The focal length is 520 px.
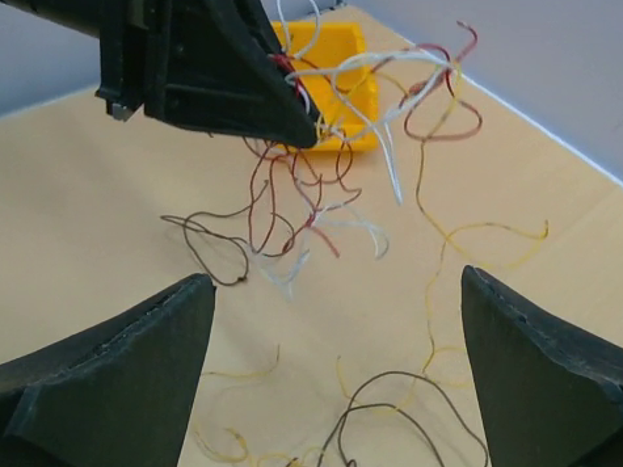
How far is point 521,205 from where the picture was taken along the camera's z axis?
55.8 cm

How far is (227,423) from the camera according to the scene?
0.41m

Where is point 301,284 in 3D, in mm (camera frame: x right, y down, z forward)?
(-9, 47, 487)

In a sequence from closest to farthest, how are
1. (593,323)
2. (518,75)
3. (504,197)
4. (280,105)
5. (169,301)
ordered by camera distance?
(169,301) → (280,105) → (593,323) → (504,197) → (518,75)

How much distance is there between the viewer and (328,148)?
575 millimetres

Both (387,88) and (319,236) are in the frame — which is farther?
(387,88)

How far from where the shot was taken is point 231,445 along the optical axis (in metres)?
0.40

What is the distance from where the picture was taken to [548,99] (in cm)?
62.7

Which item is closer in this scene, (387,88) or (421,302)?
(421,302)

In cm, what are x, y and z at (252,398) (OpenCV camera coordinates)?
(-4.6, 13.0, 41.9)

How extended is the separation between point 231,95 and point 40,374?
7.57 inches

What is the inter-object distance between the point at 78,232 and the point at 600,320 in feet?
1.66

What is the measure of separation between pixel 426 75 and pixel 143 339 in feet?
2.24

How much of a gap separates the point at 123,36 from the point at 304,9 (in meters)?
0.69

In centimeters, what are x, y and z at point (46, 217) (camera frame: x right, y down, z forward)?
(-26.0, -1.7, 53.0)

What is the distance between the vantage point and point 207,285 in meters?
0.15

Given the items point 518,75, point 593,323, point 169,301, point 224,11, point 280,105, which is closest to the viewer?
point 169,301

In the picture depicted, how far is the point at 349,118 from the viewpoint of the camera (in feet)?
2.08

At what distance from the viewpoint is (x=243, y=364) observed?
0.44m

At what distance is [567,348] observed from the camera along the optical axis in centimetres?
8.5

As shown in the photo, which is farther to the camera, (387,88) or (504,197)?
(387,88)

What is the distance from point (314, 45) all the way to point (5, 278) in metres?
0.42

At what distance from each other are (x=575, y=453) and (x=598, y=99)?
61.2cm
